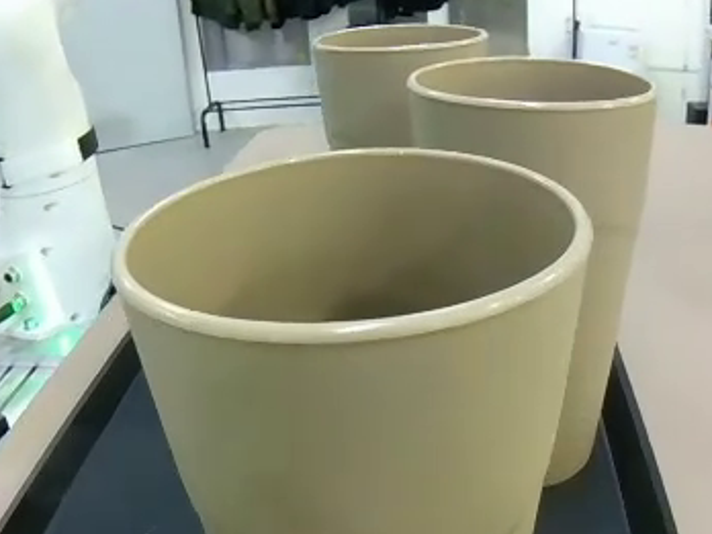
closer one? point <82, 82> / point <702, 303> Point <702, 303>
What distance is point <651, 402> from the camera at? No need to be exact. Around 0.3 meters
Find the depth of point <166, 119>. No need to be exact. Around 4.2 meters
